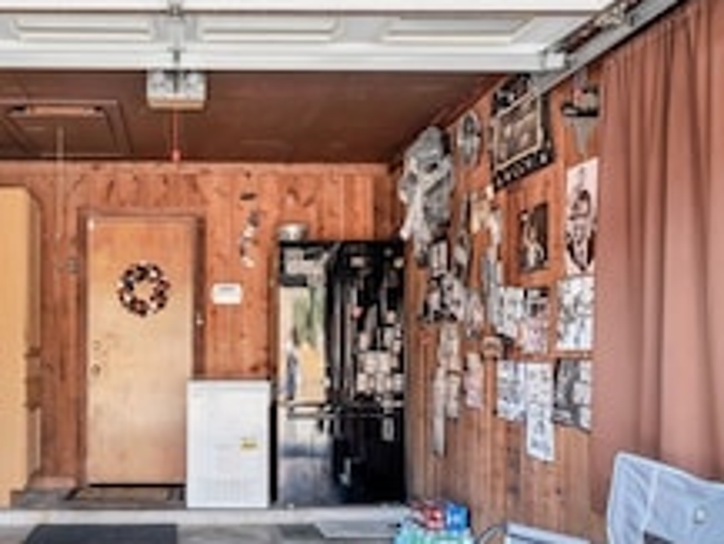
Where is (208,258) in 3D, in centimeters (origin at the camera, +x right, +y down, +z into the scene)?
(-125, -10, 649)

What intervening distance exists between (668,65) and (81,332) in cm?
469

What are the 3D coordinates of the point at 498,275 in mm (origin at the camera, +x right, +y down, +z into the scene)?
(591, 35, 4223)

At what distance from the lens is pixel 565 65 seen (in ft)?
11.3

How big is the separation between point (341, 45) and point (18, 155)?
371cm

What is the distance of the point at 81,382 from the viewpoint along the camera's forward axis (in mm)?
6238

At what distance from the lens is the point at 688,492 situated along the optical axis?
2452mm

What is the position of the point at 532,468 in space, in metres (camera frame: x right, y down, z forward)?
(0.70, 0.88, 3.85)

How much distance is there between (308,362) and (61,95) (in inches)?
93.6

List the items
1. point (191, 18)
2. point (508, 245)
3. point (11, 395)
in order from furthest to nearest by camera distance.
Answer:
point (11, 395) > point (508, 245) > point (191, 18)

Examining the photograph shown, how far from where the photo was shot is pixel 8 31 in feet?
9.15

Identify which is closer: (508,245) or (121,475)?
(508,245)

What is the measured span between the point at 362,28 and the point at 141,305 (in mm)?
3879

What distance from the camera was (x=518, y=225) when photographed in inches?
160

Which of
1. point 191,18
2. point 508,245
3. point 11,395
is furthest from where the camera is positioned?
point 11,395

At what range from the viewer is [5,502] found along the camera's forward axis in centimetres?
520

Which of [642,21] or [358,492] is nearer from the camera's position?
[642,21]

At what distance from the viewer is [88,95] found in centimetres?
449

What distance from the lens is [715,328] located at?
2546 mm

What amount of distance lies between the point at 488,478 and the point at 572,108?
6.13 ft

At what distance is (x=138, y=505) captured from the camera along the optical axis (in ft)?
17.6

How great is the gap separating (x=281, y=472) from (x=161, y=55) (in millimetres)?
3284
